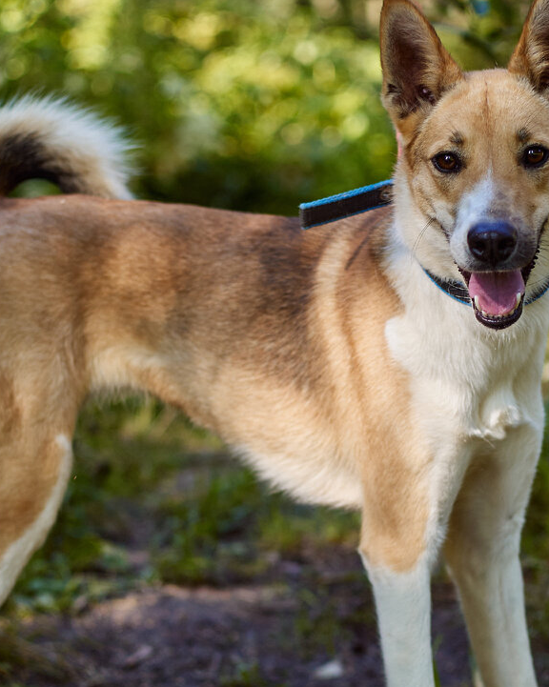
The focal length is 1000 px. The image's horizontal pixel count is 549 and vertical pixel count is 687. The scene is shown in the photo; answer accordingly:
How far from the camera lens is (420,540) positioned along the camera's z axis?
8.07 feet

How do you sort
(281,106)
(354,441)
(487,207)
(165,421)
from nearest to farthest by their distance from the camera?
(487,207) < (354,441) < (165,421) < (281,106)

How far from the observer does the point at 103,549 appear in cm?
417

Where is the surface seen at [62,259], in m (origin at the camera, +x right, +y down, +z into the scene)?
(-0.61, -0.24, 2.88)

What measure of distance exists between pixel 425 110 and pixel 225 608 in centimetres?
217

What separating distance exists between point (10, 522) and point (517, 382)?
4.68 ft

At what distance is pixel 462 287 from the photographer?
2.39m

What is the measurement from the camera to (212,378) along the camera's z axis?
298 centimetres

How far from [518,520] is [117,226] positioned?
142cm

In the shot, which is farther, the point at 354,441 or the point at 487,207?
the point at 354,441

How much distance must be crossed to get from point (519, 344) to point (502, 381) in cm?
10

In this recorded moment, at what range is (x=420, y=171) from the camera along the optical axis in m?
2.44

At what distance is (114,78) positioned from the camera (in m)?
6.81

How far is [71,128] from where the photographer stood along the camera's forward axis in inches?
125

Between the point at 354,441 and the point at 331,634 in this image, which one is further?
the point at 331,634

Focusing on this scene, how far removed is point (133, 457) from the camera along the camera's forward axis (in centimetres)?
501

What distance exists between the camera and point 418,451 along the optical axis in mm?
2430

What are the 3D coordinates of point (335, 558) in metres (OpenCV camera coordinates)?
(0.26, 0.91, 4.23)

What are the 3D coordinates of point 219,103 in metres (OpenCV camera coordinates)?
(-0.41, -1.78, 7.48)

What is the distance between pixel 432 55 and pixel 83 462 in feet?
9.42

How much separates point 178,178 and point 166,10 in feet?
7.53

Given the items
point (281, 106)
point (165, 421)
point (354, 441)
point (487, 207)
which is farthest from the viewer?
point (281, 106)

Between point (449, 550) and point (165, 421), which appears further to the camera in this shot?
point (165, 421)
